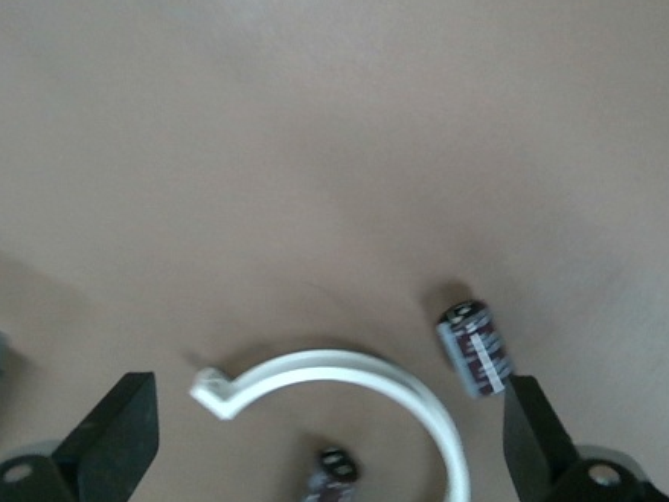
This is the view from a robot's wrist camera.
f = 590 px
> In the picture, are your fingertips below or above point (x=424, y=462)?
above
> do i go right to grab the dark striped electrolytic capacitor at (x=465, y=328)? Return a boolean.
true
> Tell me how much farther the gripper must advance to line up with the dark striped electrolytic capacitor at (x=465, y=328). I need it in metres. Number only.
0.16
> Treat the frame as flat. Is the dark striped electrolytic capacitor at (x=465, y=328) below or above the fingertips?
above
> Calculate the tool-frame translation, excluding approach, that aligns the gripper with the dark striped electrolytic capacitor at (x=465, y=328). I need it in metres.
right: 0.06; down: 0.03
